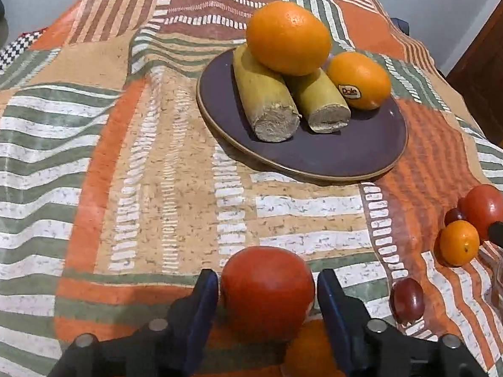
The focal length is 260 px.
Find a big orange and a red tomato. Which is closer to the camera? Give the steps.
Big orange: at (286, 36), depth ≈ 14.8 cm
Red tomato: at (267, 284), depth ≈ 10.0 cm
Depths: 10.0 < 14.8
Closer to the camera: red tomato
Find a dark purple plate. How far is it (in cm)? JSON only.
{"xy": [366, 149], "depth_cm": 20.1}
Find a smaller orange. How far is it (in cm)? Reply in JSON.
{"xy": [460, 240], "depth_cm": 14.9}
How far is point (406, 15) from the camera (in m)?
1.150
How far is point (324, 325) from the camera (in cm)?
10.5
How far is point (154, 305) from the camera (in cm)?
11.6
